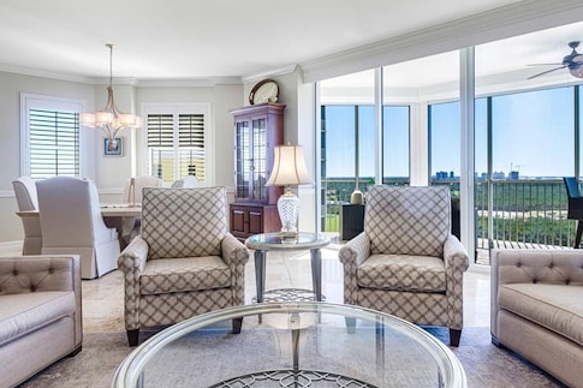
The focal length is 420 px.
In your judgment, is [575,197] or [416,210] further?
[575,197]

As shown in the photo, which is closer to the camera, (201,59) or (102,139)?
(201,59)

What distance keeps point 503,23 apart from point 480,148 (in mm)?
1263

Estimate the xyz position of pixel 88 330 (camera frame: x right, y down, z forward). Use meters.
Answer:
(-1.36, 0.92, 2.80)

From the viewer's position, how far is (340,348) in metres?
1.87

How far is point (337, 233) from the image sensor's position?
21.0ft

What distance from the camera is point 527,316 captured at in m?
2.12

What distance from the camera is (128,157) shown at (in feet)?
22.6

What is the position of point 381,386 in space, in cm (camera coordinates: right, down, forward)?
(38, 81, 172)

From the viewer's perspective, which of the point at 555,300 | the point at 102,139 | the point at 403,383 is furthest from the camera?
the point at 102,139

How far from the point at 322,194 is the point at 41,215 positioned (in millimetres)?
3659

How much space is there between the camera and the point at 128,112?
22.6ft

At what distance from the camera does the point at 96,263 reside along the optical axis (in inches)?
166

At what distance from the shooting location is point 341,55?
18.1 feet

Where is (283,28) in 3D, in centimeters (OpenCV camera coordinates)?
(-9, -180, 457)

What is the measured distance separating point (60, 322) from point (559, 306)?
2.53m

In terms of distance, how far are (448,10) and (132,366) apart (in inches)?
161

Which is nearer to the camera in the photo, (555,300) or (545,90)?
(555,300)

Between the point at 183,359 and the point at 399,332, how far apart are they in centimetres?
93

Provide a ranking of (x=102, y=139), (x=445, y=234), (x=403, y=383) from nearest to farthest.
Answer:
(x=403, y=383) → (x=445, y=234) → (x=102, y=139)

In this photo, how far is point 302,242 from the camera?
2887 millimetres

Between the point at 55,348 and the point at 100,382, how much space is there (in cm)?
33

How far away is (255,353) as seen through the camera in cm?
205
